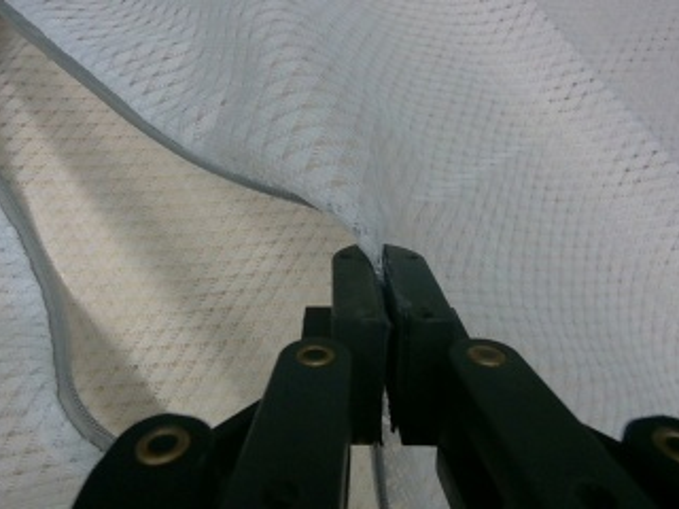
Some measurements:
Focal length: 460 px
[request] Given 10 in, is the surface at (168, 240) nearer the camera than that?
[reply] yes
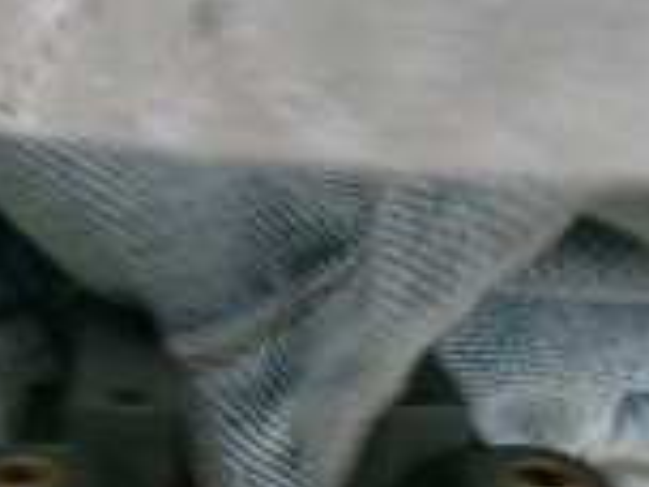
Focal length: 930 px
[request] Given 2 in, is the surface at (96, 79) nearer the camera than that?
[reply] no
